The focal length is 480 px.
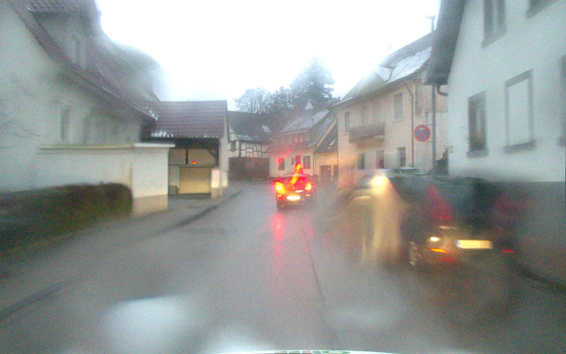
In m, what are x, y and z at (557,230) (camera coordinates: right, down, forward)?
(5.36, 1.07, 9.44)

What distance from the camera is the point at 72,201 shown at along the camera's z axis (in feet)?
36.8

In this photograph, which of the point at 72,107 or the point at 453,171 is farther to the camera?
the point at 72,107

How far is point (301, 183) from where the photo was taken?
19791 millimetres

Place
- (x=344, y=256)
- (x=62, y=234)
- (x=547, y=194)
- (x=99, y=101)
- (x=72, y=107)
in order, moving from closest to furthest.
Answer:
(x=344, y=256) → (x=547, y=194) → (x=62, y=234) → (x=72, y=107) → (x=99, y=101)

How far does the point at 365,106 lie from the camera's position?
36.6 metres

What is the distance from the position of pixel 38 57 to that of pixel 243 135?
154ft

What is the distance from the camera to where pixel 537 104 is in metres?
10.2

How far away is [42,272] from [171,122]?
22.4 meters

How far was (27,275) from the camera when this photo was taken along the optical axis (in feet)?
23.3

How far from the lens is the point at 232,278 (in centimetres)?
732

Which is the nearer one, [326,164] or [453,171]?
[453,171]

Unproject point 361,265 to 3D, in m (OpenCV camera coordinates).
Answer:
(1.26, 1.49, 8.14)

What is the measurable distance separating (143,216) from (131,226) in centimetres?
289

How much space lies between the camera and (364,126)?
1360 inches

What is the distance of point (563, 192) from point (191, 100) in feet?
80.3

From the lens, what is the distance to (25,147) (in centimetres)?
1569

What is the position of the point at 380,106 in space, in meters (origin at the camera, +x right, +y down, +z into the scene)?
(6.57, -4.54, 33.78)

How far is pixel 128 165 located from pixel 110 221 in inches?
94.3

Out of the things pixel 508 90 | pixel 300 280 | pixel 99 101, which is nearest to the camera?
pixel 300 280

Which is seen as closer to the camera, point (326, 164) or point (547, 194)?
point (547, 194)

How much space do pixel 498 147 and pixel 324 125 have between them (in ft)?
140

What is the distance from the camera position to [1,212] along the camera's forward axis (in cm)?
689
